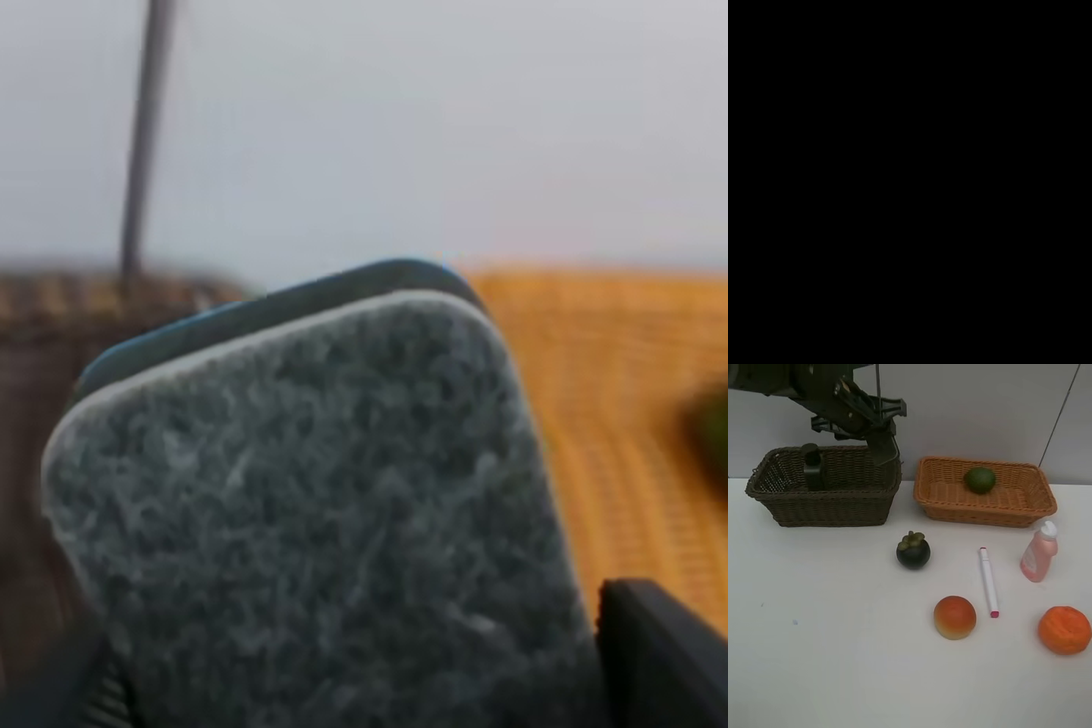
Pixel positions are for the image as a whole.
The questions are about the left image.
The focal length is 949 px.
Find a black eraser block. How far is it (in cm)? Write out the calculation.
Position in the image: (328, 535)
Endpoints: (99, 618), (549, 491)
Size in pixels = sqrt((549 - 99)^2 + (618 - 491)^2) = 468 px
Physical size: about 4.9 cm
Distance from the camera = focal length * physical size / size in pixels = 949 * 4.9 / 468 = 9.9 cm
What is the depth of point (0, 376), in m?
0.306
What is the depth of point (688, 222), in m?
0.362
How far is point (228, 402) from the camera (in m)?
0.095
